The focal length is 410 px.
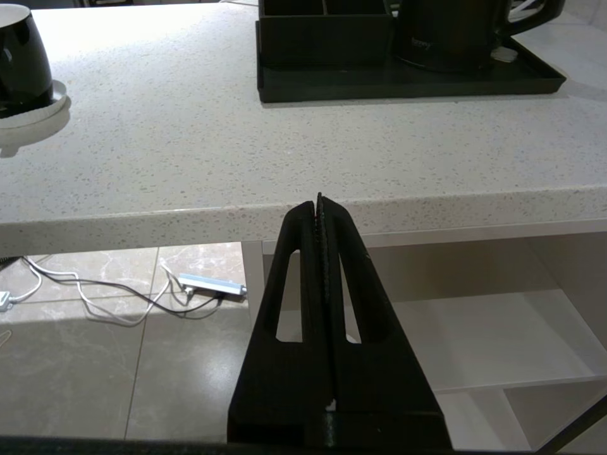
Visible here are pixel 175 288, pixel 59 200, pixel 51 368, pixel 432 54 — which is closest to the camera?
pixel 59 200

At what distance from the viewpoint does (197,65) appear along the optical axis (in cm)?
52.8

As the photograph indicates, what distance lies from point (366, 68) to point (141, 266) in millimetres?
1219

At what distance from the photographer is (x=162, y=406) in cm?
113.2

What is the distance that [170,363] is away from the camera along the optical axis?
121.9cm

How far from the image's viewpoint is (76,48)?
1.867 feet

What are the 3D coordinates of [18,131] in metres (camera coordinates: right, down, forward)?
(-0.297, -0.100, 0.409)

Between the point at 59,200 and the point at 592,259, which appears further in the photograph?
the point at 592,259

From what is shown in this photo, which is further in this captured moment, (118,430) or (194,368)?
(194,368)

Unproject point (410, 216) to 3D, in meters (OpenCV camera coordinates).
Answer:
(0.088, -0.009, 0.346)

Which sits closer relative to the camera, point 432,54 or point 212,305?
point 432,54

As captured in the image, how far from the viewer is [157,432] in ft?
3.55

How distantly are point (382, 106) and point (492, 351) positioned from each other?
453mm

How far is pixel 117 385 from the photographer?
45.85 inches

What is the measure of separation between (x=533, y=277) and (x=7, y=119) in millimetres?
842

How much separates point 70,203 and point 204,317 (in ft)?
3.51

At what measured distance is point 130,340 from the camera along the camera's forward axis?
1264mm

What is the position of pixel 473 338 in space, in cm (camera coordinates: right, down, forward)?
(27.8, 18.3, 68.5)

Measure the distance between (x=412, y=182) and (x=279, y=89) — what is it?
0.621ft

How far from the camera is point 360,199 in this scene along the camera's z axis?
1.096ft

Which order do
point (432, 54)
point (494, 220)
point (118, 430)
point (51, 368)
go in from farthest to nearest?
point (51, 368) > point (118, 430) > point (432, 54) > point (494, 220)

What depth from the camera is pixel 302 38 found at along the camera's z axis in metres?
0.50

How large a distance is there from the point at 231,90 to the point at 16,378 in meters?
1.20
